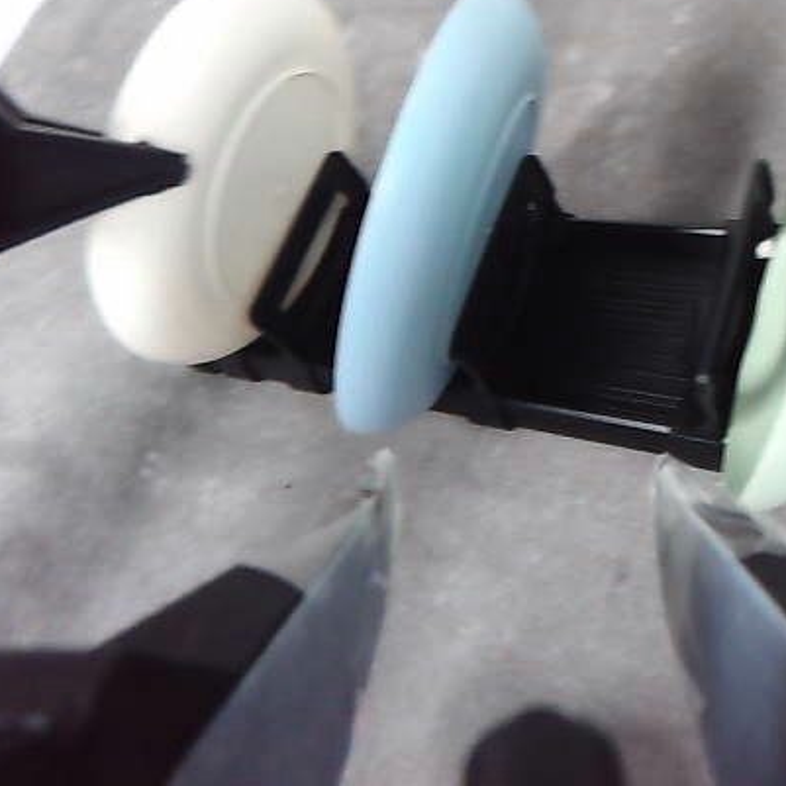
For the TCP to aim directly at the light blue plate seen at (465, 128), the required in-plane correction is 20 millimeters to the left and 23 millimeters up.
